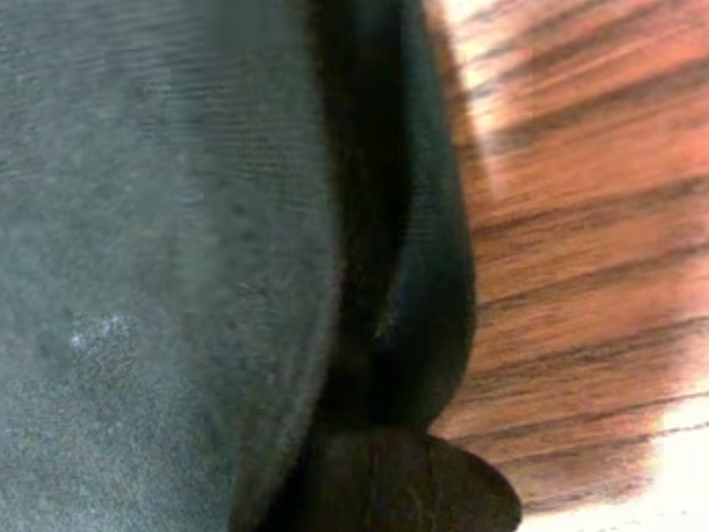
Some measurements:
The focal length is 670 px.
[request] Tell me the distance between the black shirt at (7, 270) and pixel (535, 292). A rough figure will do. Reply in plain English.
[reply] 7 centimetres or so.
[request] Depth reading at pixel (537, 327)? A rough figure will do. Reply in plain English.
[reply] Maybe 8 centimetres.
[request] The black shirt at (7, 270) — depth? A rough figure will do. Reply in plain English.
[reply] Roughly 9 centimetres from the viewpoint.
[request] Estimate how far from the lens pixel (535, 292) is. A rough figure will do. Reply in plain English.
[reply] It's roughly 8 centimetres from the lens.
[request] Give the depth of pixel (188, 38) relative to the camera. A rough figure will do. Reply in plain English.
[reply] It's about 8 centimetres away.
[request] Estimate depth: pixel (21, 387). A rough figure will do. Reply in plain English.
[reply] The depth is 10 centimetres.
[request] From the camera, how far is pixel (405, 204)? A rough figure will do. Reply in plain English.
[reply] Roughly 8 centimetres from the viewpoint.
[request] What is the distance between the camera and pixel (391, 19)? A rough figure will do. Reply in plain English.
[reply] Approximately 7 centimetres.
